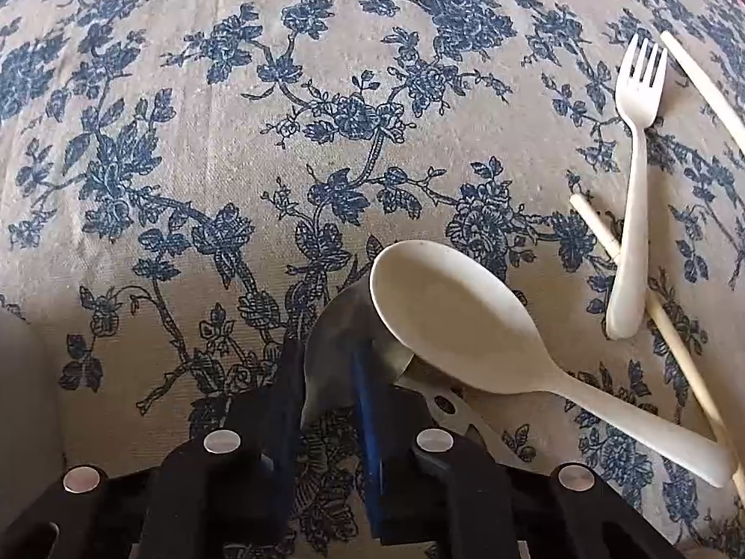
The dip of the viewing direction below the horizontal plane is 68 degrees.
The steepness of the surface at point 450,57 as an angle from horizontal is 0 degrees.
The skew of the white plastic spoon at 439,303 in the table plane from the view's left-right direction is 27 degrees.
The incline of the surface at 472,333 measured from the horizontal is 11 degrees.
